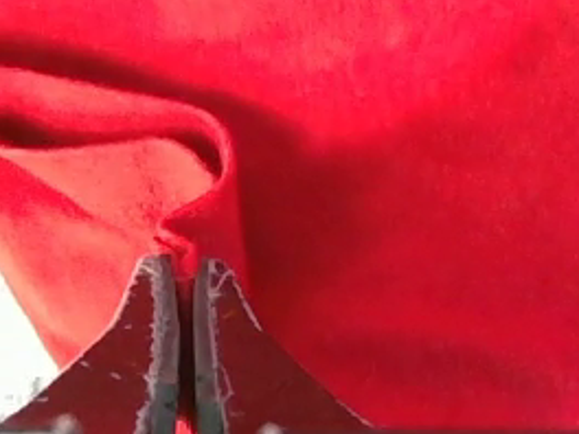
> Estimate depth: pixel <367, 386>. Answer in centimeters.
18.3
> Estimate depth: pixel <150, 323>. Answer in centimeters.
11.3
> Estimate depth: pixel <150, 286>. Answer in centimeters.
13.0
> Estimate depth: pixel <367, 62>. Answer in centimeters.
17.0
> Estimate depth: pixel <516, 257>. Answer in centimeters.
17.0
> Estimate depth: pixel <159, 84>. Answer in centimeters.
19.3
